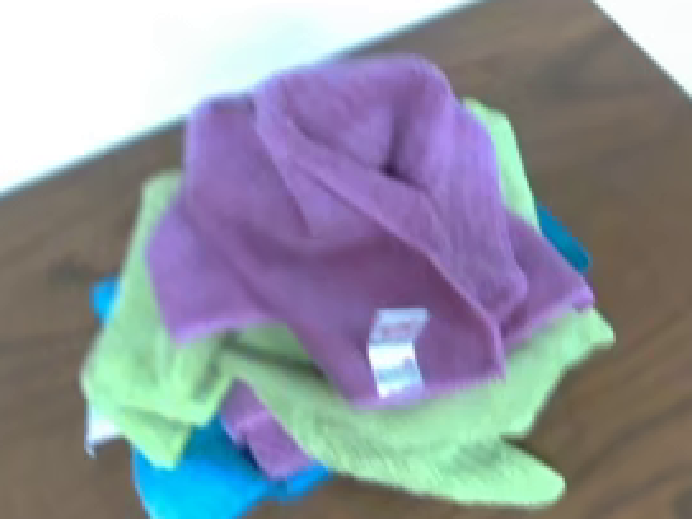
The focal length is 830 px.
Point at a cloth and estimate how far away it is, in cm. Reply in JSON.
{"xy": [337, 220], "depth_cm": 30.8}
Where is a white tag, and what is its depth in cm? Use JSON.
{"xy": [400, 321], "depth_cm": 32.5}
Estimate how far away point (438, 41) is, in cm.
53.2
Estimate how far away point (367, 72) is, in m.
0.333
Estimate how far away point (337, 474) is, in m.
0.399
